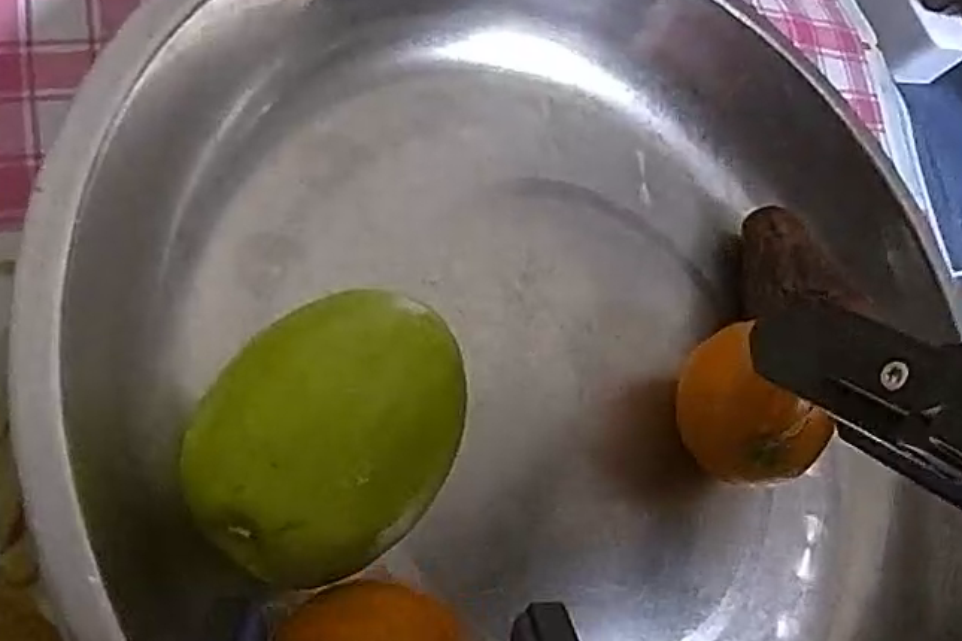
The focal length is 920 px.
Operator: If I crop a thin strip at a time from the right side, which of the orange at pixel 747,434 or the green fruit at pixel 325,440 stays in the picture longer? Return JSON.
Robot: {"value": "the green fruit"}
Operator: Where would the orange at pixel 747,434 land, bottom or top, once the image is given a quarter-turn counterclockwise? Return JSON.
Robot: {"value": "top"}
